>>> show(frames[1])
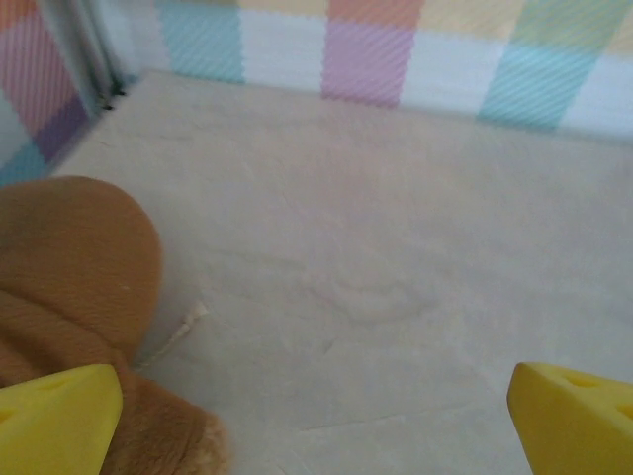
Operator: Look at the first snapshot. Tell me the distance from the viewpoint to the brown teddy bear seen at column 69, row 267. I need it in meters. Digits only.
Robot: 0.166
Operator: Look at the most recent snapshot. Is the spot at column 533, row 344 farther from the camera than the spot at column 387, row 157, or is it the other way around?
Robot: spot at column 387, row 157
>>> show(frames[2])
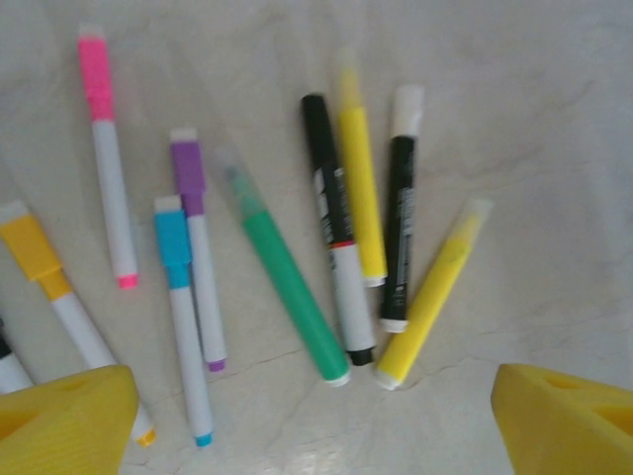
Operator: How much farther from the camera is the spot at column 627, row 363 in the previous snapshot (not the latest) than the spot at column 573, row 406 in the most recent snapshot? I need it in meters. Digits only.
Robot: 0.184
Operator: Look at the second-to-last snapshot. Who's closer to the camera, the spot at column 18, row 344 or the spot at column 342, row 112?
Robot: spot at column 18, row 344
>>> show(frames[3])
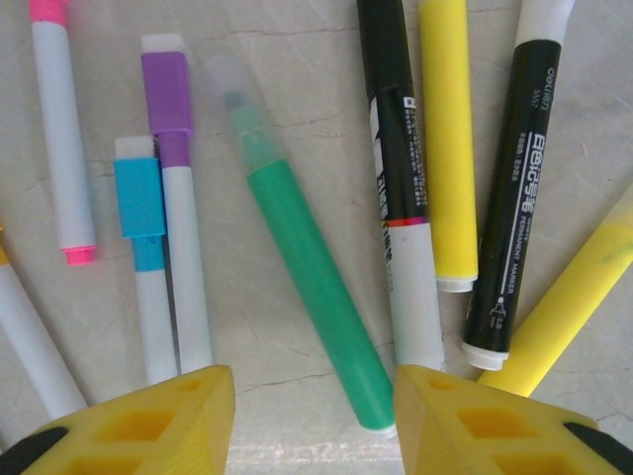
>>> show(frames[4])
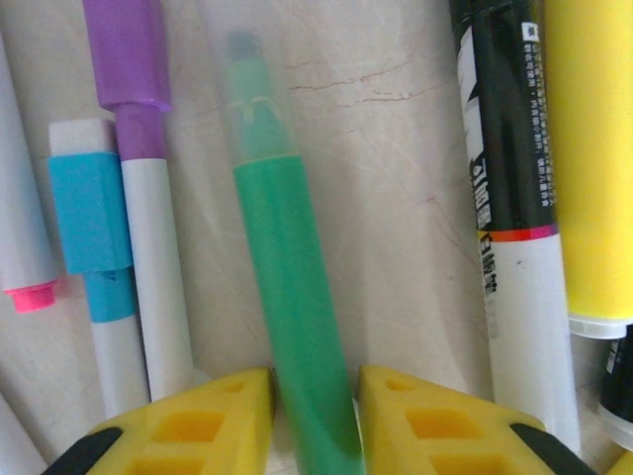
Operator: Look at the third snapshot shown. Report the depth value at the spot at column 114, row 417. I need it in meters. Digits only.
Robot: 0.068
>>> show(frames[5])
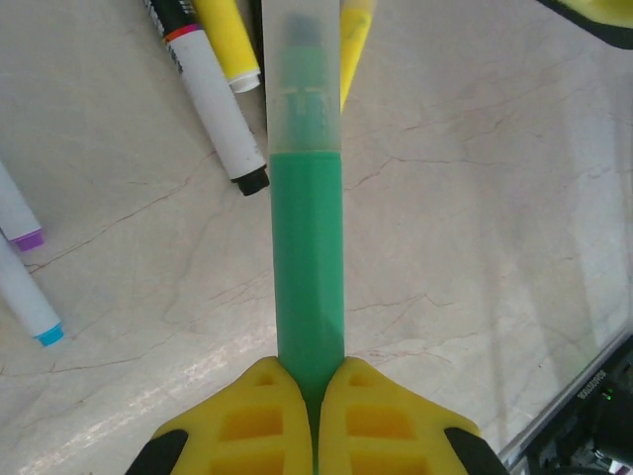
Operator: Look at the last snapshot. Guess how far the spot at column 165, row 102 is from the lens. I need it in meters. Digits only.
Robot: 0.152
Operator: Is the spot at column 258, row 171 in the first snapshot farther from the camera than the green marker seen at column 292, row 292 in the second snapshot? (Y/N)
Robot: Y.
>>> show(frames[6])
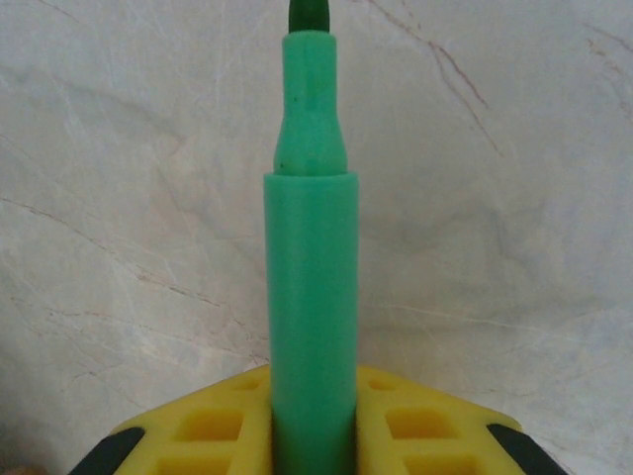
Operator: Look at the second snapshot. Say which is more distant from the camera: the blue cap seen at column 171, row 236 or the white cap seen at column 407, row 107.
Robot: white cap
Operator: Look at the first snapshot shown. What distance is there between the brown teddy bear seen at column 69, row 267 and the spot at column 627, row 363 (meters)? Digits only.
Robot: 0.330
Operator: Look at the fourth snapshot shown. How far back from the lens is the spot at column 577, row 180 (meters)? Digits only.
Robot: 0.079
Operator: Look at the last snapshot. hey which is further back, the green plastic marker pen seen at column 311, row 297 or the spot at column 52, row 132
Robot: spot at column 52, row 132
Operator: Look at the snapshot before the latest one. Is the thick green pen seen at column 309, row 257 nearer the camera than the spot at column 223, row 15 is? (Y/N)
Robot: Y.
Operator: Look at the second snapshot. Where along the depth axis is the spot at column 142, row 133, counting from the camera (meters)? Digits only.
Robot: 0.181
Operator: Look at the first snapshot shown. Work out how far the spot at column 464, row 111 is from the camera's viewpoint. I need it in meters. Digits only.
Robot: 0.420
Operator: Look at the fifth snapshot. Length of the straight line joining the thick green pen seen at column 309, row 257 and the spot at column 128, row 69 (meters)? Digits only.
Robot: 0.116
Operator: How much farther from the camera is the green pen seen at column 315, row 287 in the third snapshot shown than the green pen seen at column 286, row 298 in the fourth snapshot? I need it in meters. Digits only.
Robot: 0.047
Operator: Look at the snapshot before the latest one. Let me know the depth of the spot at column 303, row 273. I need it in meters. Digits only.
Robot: 0.079
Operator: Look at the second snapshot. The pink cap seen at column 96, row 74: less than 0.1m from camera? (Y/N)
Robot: N.
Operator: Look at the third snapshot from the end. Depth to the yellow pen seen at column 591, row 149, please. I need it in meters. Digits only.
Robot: 0.077
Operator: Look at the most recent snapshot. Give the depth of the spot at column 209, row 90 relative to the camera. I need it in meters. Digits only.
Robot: 0.087
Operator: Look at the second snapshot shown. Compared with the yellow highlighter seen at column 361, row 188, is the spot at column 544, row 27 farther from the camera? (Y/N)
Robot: Y.
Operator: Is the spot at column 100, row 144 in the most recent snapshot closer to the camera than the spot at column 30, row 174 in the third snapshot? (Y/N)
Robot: Y.
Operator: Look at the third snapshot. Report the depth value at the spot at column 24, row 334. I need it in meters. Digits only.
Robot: 0.119
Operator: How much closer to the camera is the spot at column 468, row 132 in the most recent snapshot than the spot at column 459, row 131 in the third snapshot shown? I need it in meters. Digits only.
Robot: 0.050
